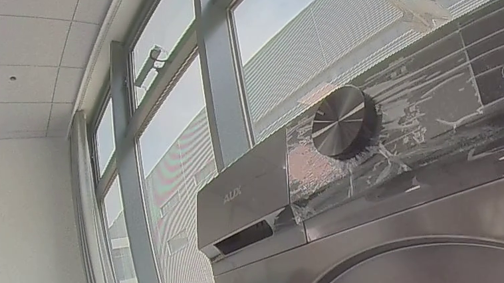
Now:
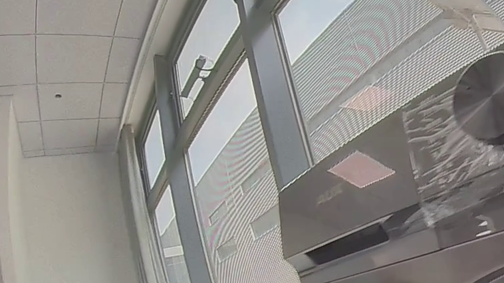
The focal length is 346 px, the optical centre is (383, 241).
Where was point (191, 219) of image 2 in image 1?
[139, 211]
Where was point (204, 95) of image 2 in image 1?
[157, 85]
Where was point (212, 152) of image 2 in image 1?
[164, 144]
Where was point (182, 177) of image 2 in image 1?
[132, 167]
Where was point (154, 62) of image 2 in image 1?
[111, 48]
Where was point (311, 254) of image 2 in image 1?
[219, 245]
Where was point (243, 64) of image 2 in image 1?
[195, 59]
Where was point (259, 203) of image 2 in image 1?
hidden
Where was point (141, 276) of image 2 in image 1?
[89, 266]
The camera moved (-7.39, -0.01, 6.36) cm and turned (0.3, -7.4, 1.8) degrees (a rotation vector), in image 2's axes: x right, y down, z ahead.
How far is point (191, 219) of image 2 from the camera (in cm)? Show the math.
Match in image 1: (139, 211)
Lens distortion: too large to triangulate
Depth ≈ 243.3 cm
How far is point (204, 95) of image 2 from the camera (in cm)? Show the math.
Match in image 1: (157, 85)
Lens distortion: too large to triangulate
Depth ≈ 203.6 cm
